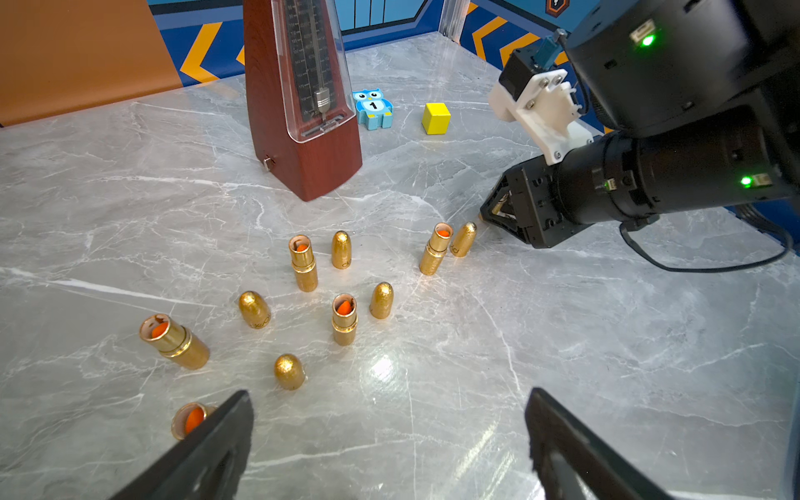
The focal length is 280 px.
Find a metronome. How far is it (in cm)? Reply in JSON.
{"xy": [301, 110], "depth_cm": 25.7}
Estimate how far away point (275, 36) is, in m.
0.217
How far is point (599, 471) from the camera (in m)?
0.065
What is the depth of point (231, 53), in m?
0.446
